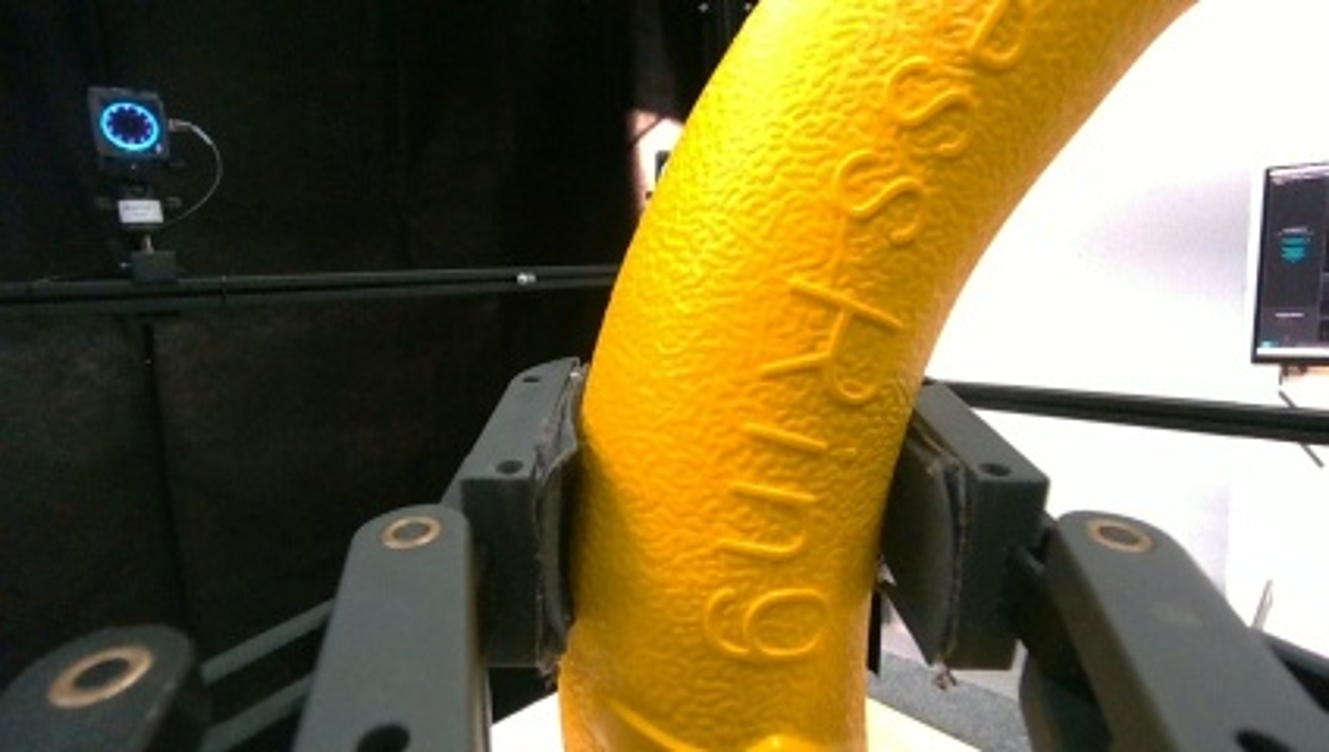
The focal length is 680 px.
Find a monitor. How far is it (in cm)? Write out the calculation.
Position in the image: (1292, 261)
Edge pixels: (1289, 167), (1289, 361)
Size in the image = 361 − 167 = 194 px
True size ≈ 34.6 cm
Depth = focal length × true size / size in the image = 680 × 34.6 / 194 = 121.3 cm
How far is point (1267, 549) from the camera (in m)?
1.478
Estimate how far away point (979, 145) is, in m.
0.068
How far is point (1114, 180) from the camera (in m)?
1.375
